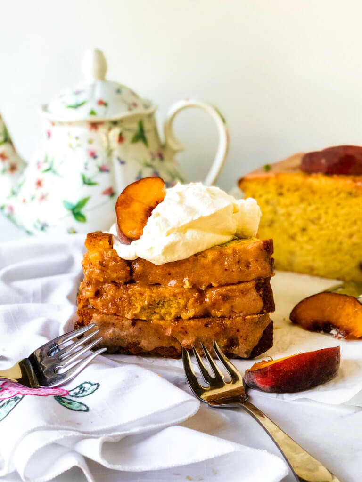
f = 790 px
depth at the peach slice near 294,372 (mm): 398
the whipped cream dollop longest visible dimension (mm): 82
Distance (the teapot lid near 95,97, the whipped cream dollop near 190,224) (mm): 198
the teapot lid major axis length (mm): 79
